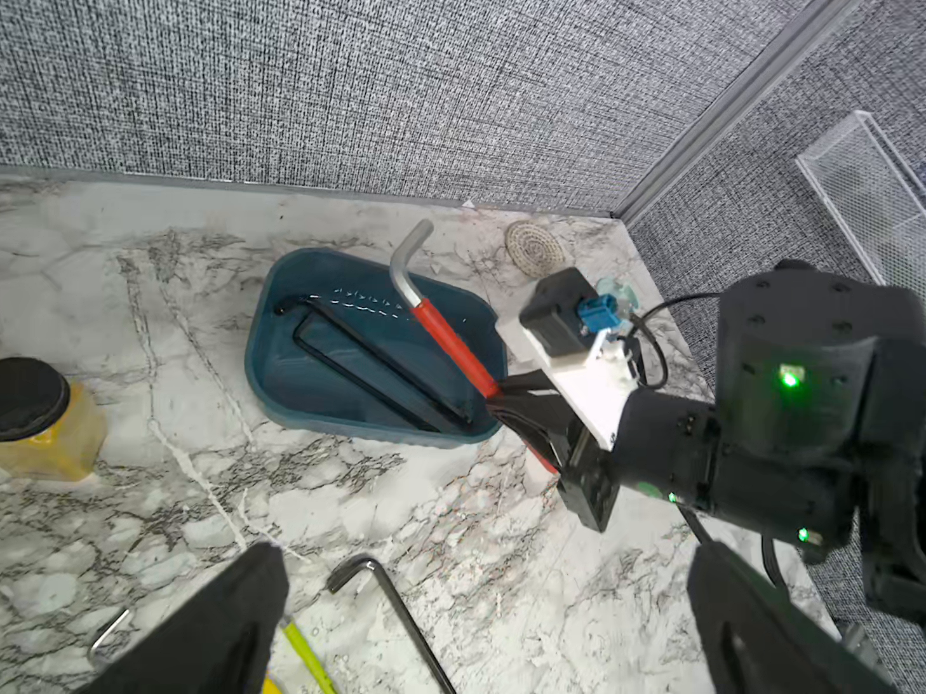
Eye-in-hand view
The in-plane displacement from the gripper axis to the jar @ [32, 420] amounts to 24 cm left and 6 cm down.
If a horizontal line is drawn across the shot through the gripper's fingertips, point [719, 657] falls below it.
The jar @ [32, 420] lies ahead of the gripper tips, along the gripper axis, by 12 cm.
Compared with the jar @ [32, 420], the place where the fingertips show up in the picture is lower.
